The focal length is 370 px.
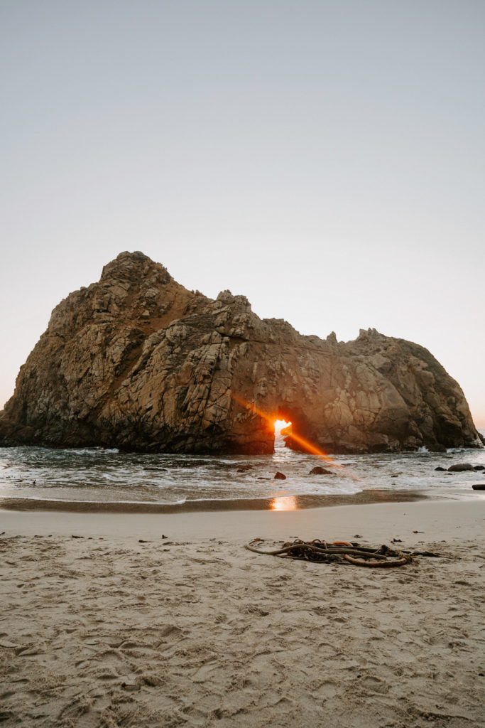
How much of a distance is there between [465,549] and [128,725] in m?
6.05

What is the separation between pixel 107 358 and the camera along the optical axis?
3700 cm

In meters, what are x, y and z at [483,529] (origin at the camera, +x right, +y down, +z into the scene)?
(5.19, 3.55, 7.87)

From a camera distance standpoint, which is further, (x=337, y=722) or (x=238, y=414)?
(x=238, y=414)

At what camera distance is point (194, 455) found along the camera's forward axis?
30.1m

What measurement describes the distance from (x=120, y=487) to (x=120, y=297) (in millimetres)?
32233

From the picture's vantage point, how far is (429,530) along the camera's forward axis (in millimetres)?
7773

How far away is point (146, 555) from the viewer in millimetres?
5801

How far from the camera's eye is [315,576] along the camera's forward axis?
5.01m

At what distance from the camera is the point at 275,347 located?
36812 millimetres

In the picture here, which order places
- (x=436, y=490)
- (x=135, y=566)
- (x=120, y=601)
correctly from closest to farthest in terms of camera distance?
(x=120, y=601), (x=135, y=566), (x=436, y=490)

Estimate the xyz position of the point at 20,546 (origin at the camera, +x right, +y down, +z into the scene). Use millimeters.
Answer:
(-3748, 3081, 6195)

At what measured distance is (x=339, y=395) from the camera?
35.9 metres

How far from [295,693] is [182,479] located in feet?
47.8

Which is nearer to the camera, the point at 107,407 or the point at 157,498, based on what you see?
the point at 157,498

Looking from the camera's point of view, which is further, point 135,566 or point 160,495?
point 160,495

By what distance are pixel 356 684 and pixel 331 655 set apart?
0.39 m

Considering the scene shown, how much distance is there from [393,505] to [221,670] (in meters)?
9.54

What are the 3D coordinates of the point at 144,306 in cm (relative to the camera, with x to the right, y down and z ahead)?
(-1120, -653, 4184)

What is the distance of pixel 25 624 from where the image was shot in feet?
11.8

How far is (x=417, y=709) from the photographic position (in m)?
2.51

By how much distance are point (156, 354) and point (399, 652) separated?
32.6m

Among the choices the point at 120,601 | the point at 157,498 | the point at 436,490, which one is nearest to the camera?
the point at 120,601
